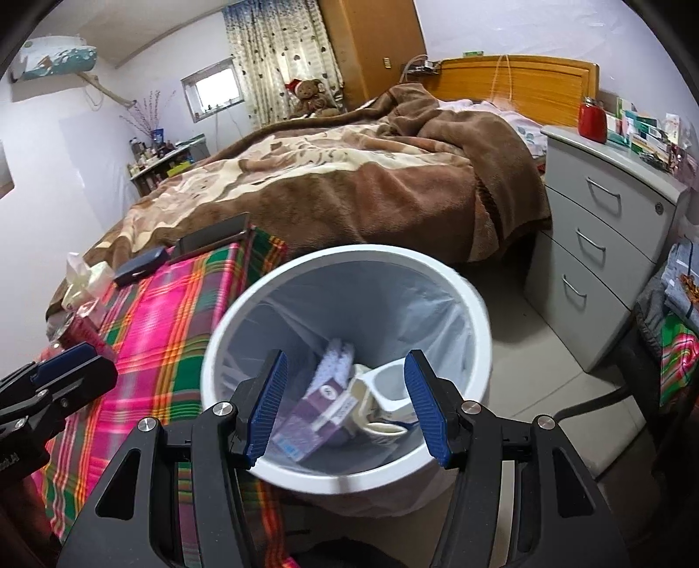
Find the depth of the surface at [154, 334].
~27.0 cm
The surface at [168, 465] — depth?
~5.7 cm
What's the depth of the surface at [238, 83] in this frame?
~186.8 cm
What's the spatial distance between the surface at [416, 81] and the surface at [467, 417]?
~201.0 cm
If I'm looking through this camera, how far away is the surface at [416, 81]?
~137.4 cm
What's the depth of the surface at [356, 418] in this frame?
~23.2 cm
